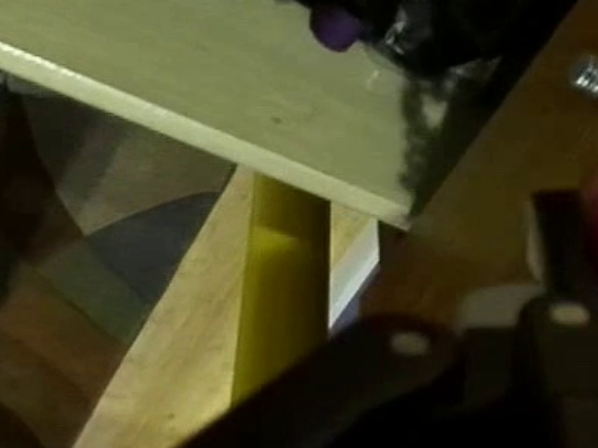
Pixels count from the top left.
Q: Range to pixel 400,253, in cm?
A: 46.7 cm
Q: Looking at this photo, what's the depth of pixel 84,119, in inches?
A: 63.9 in
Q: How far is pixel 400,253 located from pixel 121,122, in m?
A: 1.206 m
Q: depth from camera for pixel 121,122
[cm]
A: 162.6 cm
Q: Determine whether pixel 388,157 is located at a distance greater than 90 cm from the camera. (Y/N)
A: N
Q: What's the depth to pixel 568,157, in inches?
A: 14.0 in
